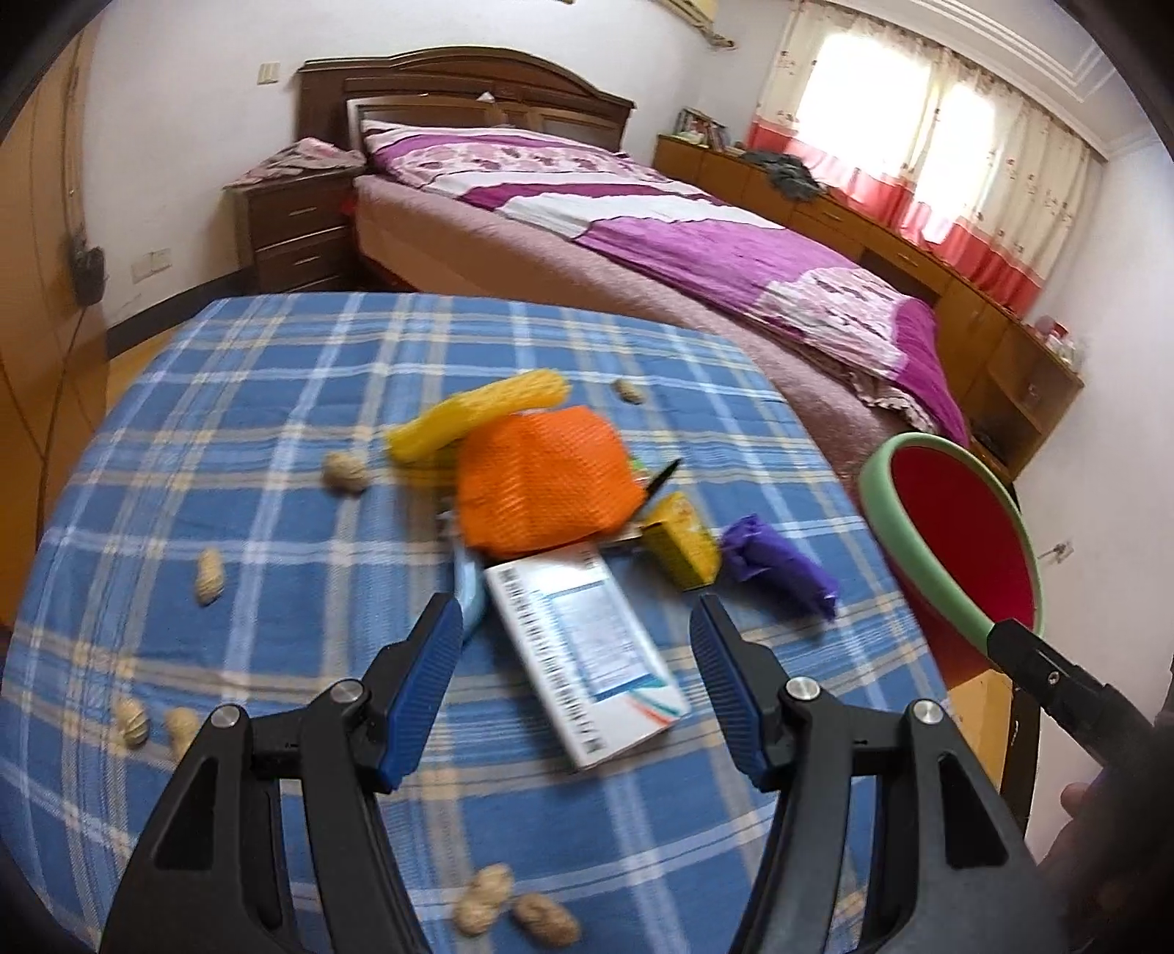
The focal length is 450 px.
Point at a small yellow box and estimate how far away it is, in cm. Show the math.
Position in the image: (680, 544)
Opposite edges: (655, 506), (709, 585)
Size in the image = sqrt((709 - 655)^2 + (585 - 506)^2) = 96 px
Real size: about 4.6 cm
Distance from the camera = focal length * real size / size in the image = 450 * 4.6 / 96 = 21.6 cm
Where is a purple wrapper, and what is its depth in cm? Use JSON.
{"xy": [778, 568], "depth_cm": 20.8}
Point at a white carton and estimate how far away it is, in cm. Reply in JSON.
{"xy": [587, 646], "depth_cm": 16.5}
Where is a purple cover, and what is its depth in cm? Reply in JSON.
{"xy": [661, 228], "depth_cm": 93.9}
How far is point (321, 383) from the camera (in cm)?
26.3
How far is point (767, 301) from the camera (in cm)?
73.5
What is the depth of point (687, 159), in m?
2.60
